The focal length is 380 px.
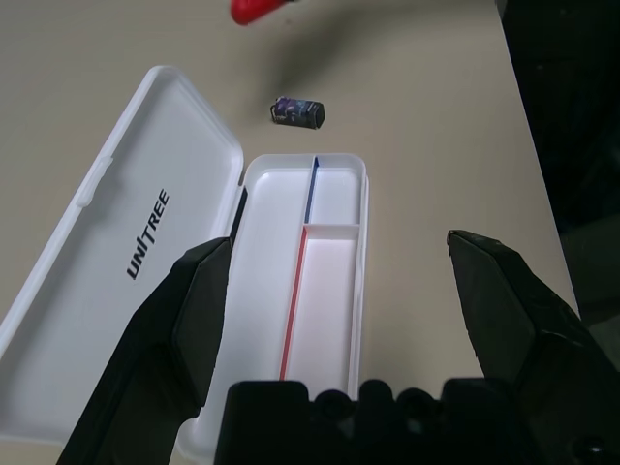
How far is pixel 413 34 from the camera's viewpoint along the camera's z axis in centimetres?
37.0

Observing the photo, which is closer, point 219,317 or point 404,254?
point 219,317

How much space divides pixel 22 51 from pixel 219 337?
1.712 ft

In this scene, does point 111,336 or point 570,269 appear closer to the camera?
point 111,336

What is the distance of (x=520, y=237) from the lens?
23.2cm

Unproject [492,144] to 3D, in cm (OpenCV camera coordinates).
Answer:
(13.2, -6.5, 27.7)

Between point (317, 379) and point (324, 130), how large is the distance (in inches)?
7.62

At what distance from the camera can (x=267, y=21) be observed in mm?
417

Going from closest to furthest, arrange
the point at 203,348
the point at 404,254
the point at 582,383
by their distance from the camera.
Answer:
1. the point at 582,383
2. the point at 203,348
3. the point at 404,254

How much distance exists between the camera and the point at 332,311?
0.217 metres

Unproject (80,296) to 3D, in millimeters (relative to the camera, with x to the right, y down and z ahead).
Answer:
(-97, 27, 162)

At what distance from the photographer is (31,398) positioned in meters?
0.139

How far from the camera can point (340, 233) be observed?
24.2 cm

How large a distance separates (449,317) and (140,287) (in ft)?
0.534

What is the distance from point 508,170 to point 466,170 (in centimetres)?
2.7

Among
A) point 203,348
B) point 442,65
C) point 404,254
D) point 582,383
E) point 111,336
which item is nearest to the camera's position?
point 582,383

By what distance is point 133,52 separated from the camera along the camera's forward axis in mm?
414

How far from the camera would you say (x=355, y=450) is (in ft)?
0.184

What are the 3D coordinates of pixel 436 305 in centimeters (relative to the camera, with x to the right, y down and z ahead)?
(7.1, 4.0, 21.5)

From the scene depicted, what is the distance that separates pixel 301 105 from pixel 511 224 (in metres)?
0.177

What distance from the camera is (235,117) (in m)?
0.330

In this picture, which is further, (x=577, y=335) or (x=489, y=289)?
(x=489, y=289)

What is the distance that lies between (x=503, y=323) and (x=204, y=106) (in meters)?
0.218
